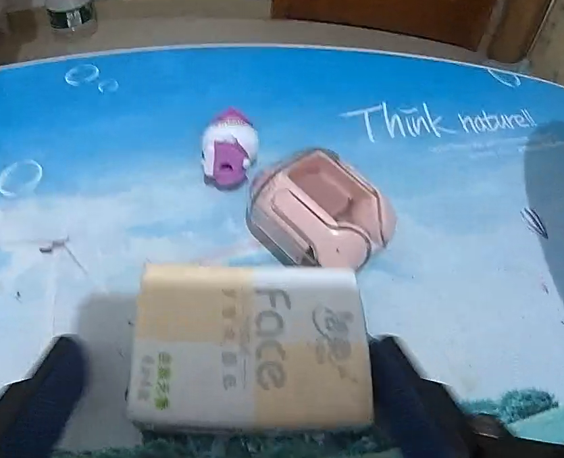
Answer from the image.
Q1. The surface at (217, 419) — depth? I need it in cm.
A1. 9.0 cm

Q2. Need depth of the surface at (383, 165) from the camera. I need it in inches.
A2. 7.3 in

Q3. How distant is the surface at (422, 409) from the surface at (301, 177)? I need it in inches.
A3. 3.2 in

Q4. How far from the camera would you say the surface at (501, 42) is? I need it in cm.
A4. 138.1 cm

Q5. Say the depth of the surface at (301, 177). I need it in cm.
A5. 13.4 cm

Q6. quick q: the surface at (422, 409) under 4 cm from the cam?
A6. No

